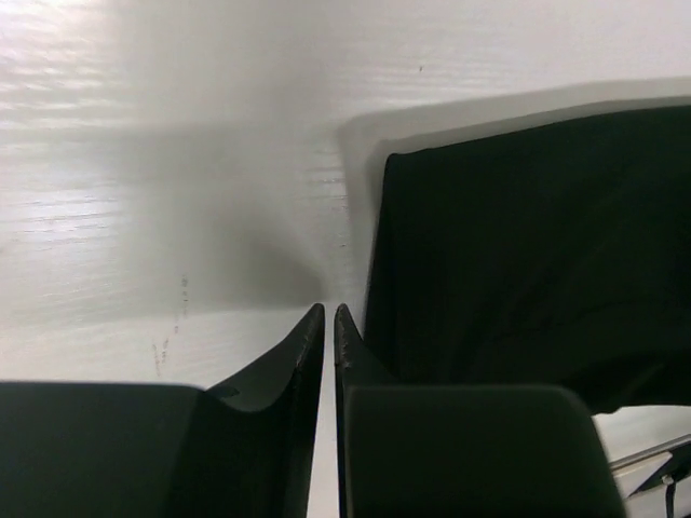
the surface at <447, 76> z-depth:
4.8 inches
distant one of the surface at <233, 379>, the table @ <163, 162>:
the table @ <163, 162>
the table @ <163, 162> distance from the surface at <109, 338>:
2.6 inches
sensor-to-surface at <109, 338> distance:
5.5 inches
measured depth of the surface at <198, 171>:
4.5 inches
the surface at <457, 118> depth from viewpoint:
5.1 inches
